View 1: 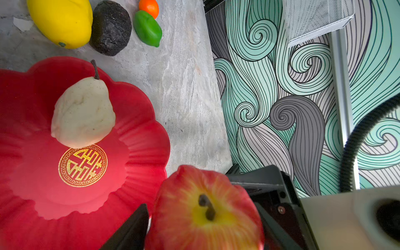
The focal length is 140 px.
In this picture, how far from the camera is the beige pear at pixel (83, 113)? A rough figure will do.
6 in.
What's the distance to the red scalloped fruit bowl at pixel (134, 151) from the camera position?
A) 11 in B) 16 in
A
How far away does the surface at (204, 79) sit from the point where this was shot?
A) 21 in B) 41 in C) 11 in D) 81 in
A
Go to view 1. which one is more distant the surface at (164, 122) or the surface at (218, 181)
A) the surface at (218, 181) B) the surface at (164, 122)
B
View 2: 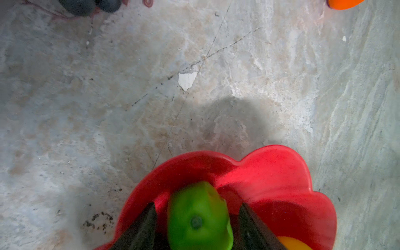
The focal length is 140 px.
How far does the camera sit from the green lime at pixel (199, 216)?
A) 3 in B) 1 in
A
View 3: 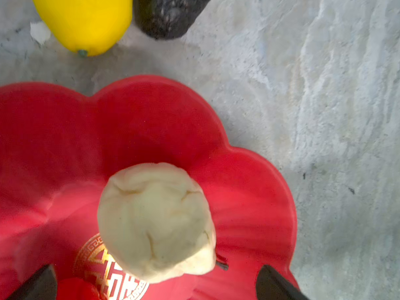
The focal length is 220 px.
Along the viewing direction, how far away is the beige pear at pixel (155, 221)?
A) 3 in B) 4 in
B
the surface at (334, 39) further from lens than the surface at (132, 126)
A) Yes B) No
A
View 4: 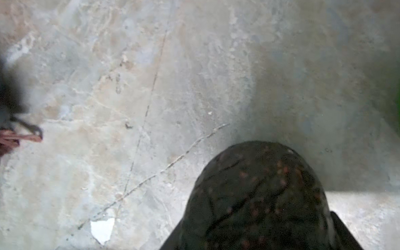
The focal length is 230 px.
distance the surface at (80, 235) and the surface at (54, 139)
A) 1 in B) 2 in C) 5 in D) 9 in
B
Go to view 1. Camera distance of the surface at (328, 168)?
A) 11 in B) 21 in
B
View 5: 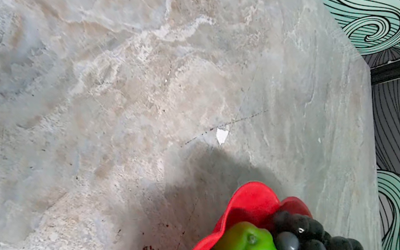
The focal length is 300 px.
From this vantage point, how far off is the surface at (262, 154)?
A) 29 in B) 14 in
B
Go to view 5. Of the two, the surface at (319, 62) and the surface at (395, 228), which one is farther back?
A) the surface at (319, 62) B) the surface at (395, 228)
B
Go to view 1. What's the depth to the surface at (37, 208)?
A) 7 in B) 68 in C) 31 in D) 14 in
A
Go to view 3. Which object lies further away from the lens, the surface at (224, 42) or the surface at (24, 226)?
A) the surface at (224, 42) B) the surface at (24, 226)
A
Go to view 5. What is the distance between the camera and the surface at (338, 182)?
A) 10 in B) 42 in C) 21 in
C
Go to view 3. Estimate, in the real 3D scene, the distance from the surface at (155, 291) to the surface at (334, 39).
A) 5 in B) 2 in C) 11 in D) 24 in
C
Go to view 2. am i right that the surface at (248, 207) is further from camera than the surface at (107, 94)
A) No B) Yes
A
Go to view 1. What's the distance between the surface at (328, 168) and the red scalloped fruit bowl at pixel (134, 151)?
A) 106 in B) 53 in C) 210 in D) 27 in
D
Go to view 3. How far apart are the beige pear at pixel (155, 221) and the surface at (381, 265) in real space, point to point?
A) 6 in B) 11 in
B
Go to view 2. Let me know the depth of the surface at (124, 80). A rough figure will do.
5 in.
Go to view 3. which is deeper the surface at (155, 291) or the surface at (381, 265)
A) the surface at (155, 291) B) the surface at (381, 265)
B
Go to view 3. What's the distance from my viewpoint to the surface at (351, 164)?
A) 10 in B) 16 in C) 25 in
A
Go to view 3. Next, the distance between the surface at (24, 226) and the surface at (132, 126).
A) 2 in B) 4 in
B
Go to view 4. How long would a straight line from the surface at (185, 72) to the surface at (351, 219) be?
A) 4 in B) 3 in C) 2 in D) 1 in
A
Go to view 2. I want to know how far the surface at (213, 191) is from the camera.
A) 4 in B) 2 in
A
